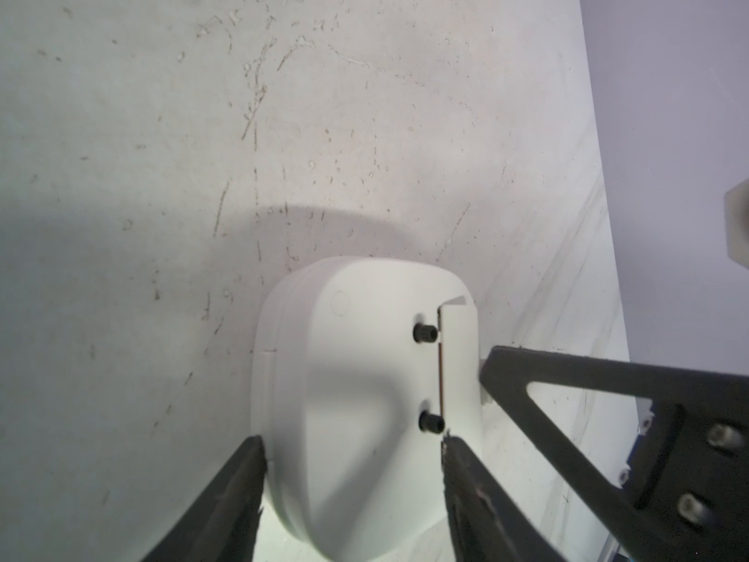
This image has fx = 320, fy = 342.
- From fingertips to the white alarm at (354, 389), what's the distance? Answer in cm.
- 1.8 cm
